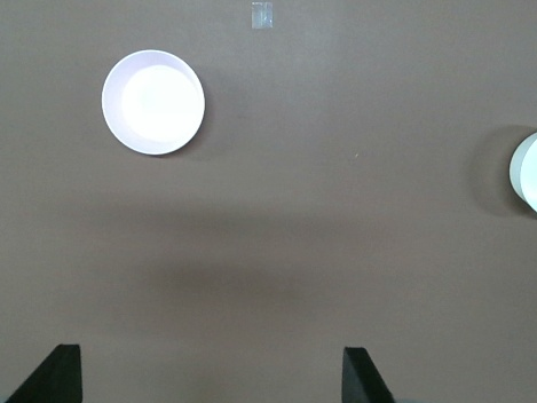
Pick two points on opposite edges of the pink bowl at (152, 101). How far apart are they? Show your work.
Physical size: about 12.4 cm
Opposite edges: (115, 65), (190, 140)
Size in pixels = sqrt((190 - 115)^2 + (140 - 65)^2) = 106 px
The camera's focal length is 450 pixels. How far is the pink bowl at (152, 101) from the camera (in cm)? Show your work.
Distance from the camera = focal length * physical size / size in pixels = 450 * 12.4 / 106 = 52.6 cm
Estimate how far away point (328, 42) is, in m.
0.541
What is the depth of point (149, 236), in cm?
58.6
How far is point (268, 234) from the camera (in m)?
0.583
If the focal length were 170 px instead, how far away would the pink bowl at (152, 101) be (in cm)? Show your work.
Distance from the camera = focal length * physical size / size in pixels = 170 * 12.4 / 106 = 19.9 cm
